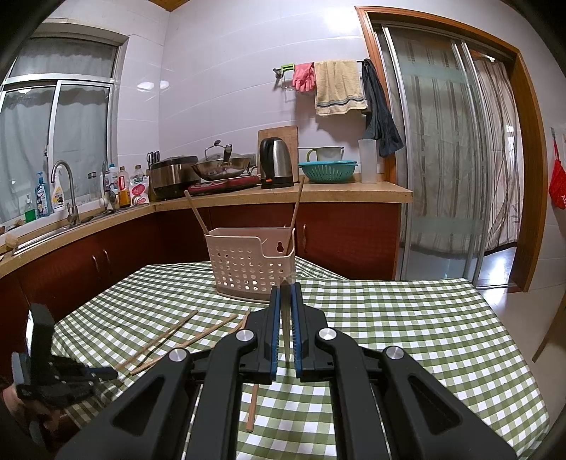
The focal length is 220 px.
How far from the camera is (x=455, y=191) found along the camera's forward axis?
120.0 centimetres

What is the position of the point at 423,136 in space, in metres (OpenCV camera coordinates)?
(0.981, -0.720, 1.175)

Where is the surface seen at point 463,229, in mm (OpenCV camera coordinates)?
(1372, -69, 1234)

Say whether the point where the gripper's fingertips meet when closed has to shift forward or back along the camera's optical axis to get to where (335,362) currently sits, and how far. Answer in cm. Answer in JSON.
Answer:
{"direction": "back", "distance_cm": 6.9}

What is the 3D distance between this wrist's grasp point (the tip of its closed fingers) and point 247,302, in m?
0.342

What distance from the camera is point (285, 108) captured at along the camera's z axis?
1.167 metres

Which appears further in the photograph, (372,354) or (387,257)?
(387,257)

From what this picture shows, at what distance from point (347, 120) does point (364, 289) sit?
103.9cm

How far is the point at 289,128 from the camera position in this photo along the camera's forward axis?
3.870ft

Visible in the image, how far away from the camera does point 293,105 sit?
1145 mm

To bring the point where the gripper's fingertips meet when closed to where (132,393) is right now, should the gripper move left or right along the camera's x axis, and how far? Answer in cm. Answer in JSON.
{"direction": "left", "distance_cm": 4.6}

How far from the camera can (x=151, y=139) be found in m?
1.427

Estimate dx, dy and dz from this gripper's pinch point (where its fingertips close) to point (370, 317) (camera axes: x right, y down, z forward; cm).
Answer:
(15.9, 10.7, 23.0)

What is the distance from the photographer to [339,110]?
999mm

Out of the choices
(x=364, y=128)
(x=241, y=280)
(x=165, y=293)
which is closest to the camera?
(x=241, y=280)

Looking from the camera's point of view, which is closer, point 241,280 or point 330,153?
point 241,280

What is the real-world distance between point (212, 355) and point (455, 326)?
414mm

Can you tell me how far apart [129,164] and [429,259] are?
2.409 m

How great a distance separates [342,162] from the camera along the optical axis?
0.902 metres

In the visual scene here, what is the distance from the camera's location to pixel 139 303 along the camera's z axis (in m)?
0.439

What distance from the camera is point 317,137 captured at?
3.840 feet

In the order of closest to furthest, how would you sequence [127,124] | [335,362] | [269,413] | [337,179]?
[335,362] < [269,413] < [337,179] < [127,124]

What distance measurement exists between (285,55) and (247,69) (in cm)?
28.1

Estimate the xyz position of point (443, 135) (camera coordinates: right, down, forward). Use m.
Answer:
(1.143, -0.741, 1.115)

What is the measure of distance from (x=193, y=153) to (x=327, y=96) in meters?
1.029

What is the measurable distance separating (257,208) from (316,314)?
732mm
